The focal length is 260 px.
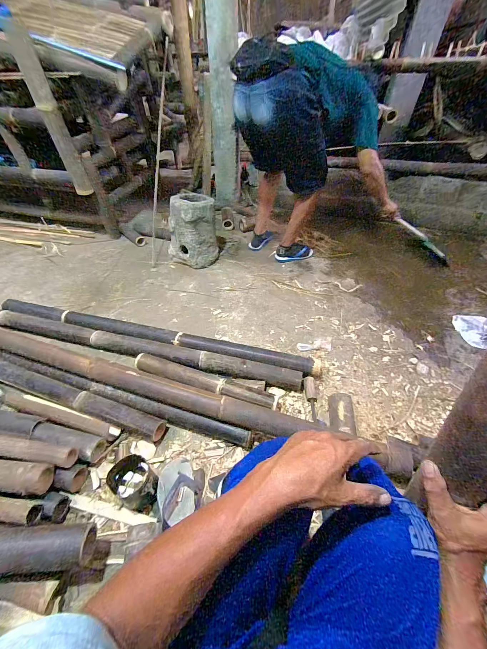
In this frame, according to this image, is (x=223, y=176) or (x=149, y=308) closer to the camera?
(x=149, y=308)

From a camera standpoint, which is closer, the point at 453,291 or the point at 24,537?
the point at 24,537

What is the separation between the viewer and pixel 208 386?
0.904 meters

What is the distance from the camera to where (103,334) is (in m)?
1.062

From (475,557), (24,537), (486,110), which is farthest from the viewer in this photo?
(486,110)

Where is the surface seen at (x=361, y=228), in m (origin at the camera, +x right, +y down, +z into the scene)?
(0.729, -0.590, 1.620)

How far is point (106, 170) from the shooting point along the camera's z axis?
1570 mm

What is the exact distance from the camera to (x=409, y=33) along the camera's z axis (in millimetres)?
1664

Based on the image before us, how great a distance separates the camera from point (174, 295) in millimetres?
1386

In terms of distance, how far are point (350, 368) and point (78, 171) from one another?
1687mm

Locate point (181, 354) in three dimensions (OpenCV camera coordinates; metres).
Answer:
(-0.239, 0.116, 1.022)

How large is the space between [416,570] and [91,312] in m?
1.384

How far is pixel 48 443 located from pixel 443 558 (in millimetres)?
913

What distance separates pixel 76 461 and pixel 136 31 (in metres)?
1.963

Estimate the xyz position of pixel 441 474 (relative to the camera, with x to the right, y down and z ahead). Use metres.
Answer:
(0.246, 0.188, 0.328)

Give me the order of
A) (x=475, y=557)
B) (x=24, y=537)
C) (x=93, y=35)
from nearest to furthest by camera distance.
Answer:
1. (x=475, y=557)
2. (x=24, y=537)
3. (x=93, y=35)

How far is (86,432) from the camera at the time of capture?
2.610 ft

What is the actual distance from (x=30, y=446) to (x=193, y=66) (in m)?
2.337

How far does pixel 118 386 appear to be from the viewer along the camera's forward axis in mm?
898

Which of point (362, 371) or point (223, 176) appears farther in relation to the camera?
point (223, 176)

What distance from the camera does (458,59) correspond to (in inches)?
58.95

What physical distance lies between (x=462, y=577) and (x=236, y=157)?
2165mm

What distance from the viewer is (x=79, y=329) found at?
1.120 metres
